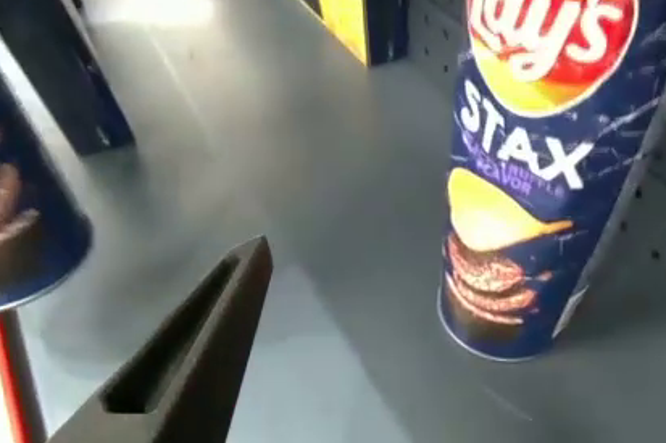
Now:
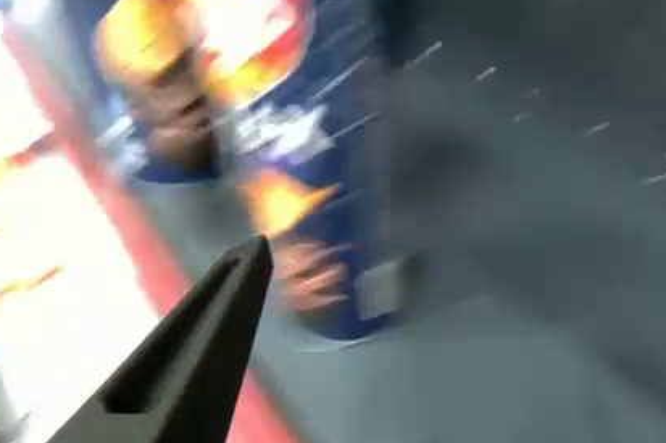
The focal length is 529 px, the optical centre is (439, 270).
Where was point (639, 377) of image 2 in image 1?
out of view
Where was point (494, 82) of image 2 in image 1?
hidden
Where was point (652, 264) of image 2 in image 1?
out of view
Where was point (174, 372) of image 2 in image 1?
on the gripper
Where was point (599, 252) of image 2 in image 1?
[600, 419]
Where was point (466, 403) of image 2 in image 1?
out of view
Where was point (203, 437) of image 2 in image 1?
on the gripper
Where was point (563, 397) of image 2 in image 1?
out of view
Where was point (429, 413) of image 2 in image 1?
out of view
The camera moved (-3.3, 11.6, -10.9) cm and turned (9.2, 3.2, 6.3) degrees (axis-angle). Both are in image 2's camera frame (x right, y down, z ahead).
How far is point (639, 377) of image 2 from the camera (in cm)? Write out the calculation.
In image 1: out of view, so can't triangulate
Estimated depth ≈ 28.1 cm
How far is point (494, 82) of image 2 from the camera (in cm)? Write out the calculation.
In image 1: hidden, so can't triangulate
Estimated depth ≈ 44.5 cm
